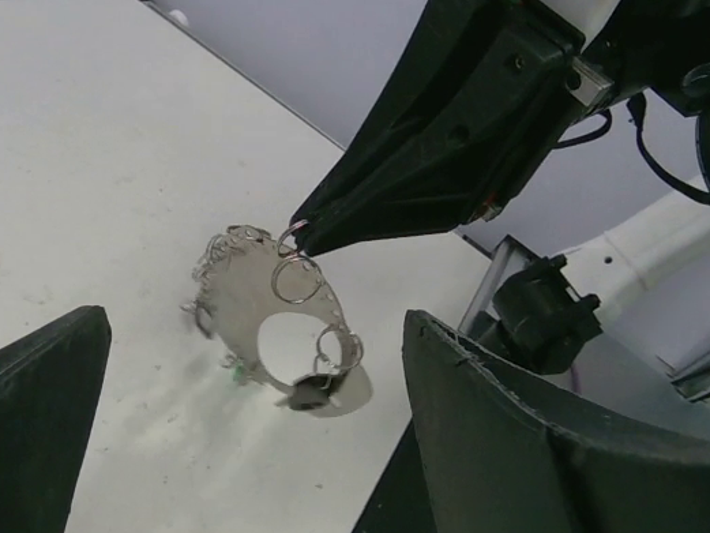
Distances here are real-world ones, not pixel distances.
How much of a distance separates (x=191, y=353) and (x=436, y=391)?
0.40 meters

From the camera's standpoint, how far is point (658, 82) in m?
0.32

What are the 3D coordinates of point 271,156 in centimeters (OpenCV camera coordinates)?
(-10.8, -14.2, 75.0)

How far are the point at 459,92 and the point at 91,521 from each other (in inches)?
13.08

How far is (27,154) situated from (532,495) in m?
0.59

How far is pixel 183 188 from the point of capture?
24.42 inches

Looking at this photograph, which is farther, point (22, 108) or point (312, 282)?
point (22, 108)

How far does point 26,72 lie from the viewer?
0.62 m

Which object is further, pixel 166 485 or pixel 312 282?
pixel 166 485

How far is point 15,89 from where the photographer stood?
23.30 inches

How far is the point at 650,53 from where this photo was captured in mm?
298

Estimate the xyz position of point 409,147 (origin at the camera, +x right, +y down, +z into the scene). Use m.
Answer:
(0.022, -0.049, 0.247)

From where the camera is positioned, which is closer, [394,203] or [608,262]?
[394,203]

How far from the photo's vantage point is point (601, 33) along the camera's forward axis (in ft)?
0.91

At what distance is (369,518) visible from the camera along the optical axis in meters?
0.46

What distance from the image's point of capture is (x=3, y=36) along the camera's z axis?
0.64 metres

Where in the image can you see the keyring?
(243, 293)

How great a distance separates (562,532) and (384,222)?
0.676 ft
